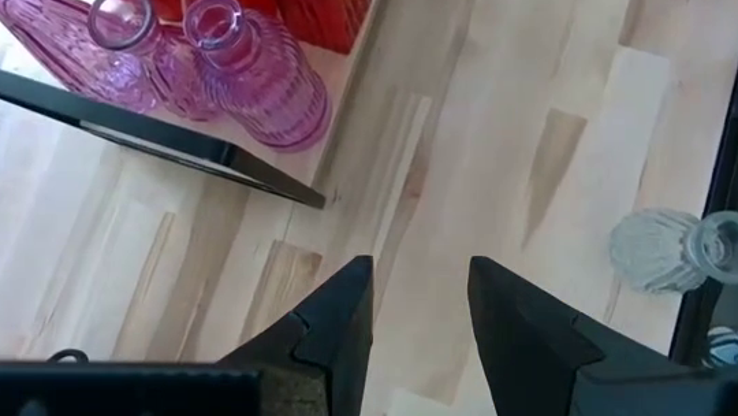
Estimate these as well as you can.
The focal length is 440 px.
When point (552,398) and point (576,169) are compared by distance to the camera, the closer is point (552,398).
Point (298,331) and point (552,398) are 3.9 centimeters apart.
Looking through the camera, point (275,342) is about 6.5 centimeters away.
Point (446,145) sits 36.3 centimeters from the camera.
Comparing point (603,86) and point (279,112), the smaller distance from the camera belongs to point (279,112).
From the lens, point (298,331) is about 6.8 centimeters away.
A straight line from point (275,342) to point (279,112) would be 22.1 centimeters long.
